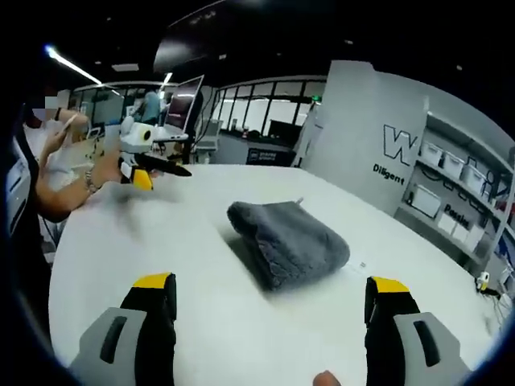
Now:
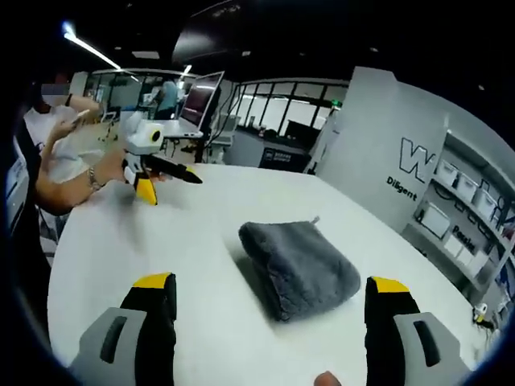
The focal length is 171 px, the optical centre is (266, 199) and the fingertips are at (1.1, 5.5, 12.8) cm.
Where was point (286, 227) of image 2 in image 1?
[273, 207]
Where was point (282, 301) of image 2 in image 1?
[272, 267]
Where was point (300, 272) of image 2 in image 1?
[287, 241]
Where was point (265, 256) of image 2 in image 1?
[252, 228]
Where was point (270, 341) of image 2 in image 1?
[265, 312]
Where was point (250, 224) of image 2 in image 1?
[237, 203]
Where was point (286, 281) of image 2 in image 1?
[273, 248]
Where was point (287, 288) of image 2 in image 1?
[275, 253]
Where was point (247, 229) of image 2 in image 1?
[235, 209]
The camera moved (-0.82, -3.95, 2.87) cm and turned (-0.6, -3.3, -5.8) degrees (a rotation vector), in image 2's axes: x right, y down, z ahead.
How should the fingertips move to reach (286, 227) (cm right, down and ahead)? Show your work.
Match in image 1: (273, 207)
Lens distortion: small
Corrected for the turn = (273, 207) rotated by (0.6, 3.3, 5.8) degrees = (282, 206)
Parallax in y = 206 - 227 = -21 px
Pixels from centre = 206 - 199 = 7 px
Depth = (focal length * move down - pixels from centre * move ahead) / parallax = (171 * (-3.95) - 7 * 2.87) / (-21) = (-675.45 - 20.09) / (-21) = -695.54 / (-21) = 33.1 cm
Right of the camera ~ 4.1 cm
Down from the camera ~ 5.5 cm
From the fingertips = (right, down, depth) - fingertips = (4.1, 5.5, 33.1) - (1.1, 5.5, 12.8) = (3.0, 0.0, 20.3) cm
Between the fingers? no
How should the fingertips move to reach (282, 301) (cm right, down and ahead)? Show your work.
Match in image 1: (272, 267)
Lens distortion: too large to triangulate
Depth by eye ~ 18.7 cm
Right of the camera ~ 2.1 cm
Down from the camera ~ 12.9 cm
From the fingertips = (right, down, depth) - fingertips = (2.1, 12.9, 18.7) - (1.1, 5.5, 12.8) = (1.0, 7.4, 5.9) cm
Between the fingers? no
